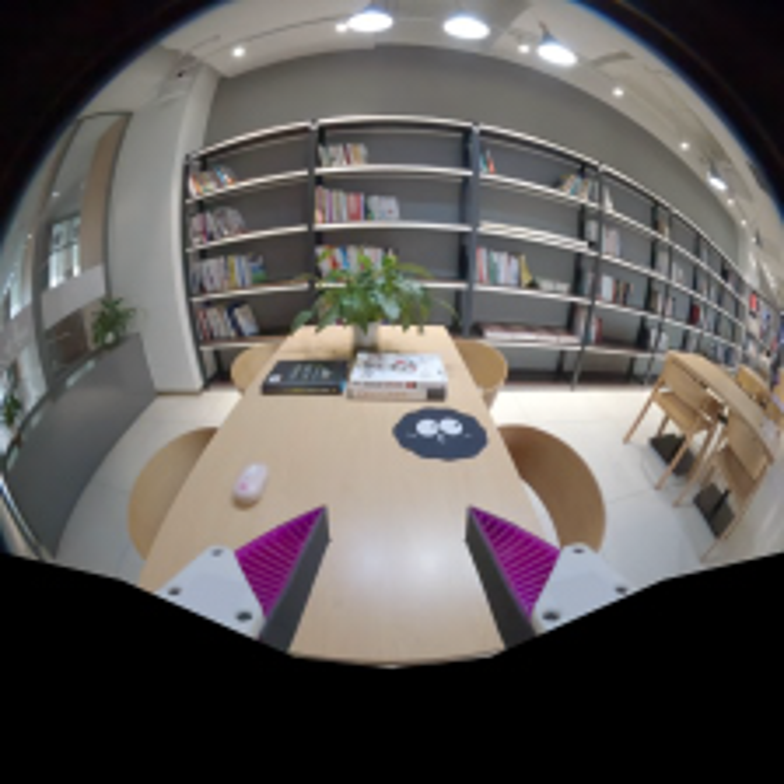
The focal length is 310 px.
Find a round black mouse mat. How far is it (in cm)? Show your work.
Location: (439, 435)
Edges: (397, 435), (484, 435)
Apparent size = 484 − 397 = 87 px
Actual size ≈ 20.7 cm
Distance from the camera = focal length × actual size ÷ apparent size = 310 × 20.7 ÷ 87 = 73.8 cm
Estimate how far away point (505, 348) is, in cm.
264.6
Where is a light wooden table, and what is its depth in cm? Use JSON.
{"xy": [369, 526], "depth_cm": 47.9}
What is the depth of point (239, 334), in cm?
232.0
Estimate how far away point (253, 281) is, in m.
2.163
